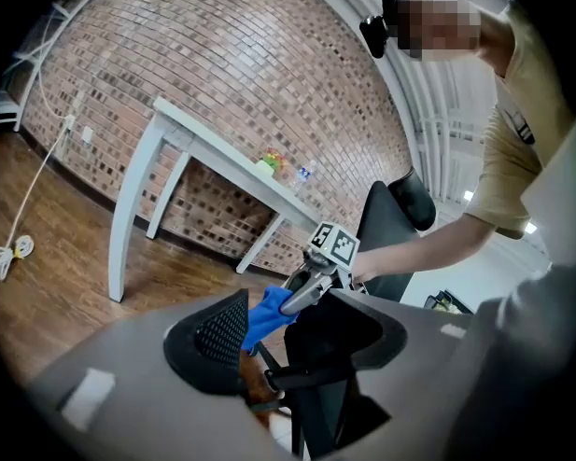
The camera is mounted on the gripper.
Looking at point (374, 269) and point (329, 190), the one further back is point (329, 190).
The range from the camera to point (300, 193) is 111 centimeters.
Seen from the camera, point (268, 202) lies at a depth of 43 centimeters.
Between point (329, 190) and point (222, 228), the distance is 95 centimeters.
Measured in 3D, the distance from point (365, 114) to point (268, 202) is 136 centimeters.
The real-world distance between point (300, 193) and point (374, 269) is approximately 93 centimeters.
